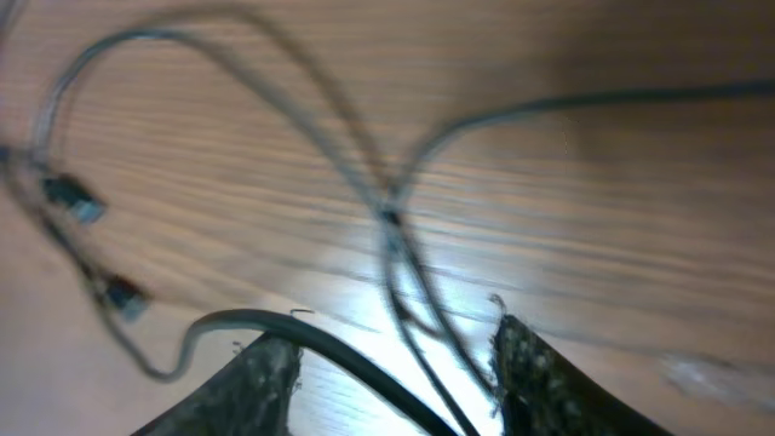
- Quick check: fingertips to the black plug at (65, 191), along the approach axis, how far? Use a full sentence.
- Measured along the approach axis, the fingertips are short of the black plug at (65, 191) by 17.4 cm.
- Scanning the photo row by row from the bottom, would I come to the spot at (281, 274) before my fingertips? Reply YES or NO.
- NO.
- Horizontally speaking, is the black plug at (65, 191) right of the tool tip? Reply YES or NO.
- NO
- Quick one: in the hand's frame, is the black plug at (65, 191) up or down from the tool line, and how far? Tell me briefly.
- It's 2.4 cm down.
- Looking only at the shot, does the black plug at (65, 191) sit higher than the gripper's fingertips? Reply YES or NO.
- YES.
